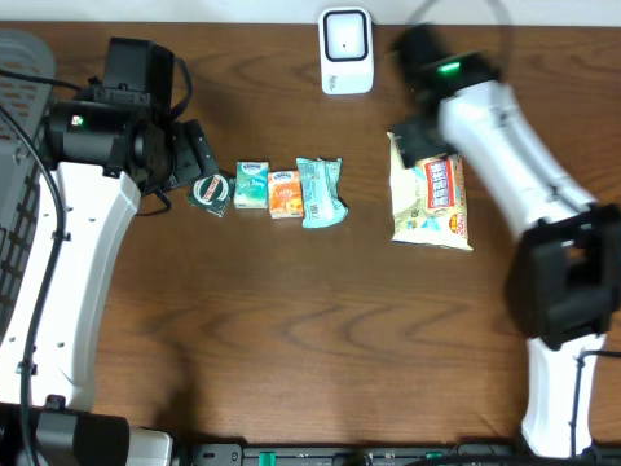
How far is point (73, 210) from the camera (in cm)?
43.9
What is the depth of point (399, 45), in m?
0.73
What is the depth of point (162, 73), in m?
0.55
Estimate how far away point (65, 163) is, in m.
0.45
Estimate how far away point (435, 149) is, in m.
0.80
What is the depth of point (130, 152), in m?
0.46
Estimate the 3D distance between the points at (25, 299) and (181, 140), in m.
0.28
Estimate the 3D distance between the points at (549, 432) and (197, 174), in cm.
47.8
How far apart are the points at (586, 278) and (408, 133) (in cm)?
34.8
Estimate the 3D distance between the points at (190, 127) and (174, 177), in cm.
6.8
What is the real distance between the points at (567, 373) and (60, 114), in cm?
52.1
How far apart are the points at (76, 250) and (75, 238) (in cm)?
0.9
